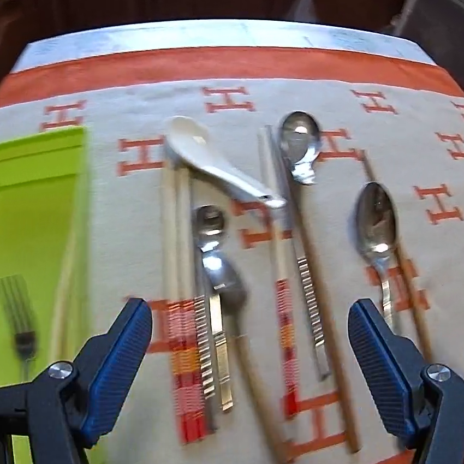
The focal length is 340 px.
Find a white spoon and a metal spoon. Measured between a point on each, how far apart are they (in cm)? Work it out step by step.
White spoon: at (188, 140), depth ≈ 28.1 cm
Metal spoon: at (297, 132), depth ≈ 30.6 cm
Gap in the image plane ≈ 9.9 cm
Depth gap = 30.6 - 28.1 = 2.5 cm
Total distance = √(gap in the image plane² + depth gap²) = √(9.9² + 2.5²) = 10.2 cm
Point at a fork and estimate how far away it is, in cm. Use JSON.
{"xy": [12, 292], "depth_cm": 20.0}
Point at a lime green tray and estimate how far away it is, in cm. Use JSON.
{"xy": [16, 214], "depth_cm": 23.3}
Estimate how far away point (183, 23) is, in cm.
43.6
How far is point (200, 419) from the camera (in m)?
0.175
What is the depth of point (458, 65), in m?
0.700
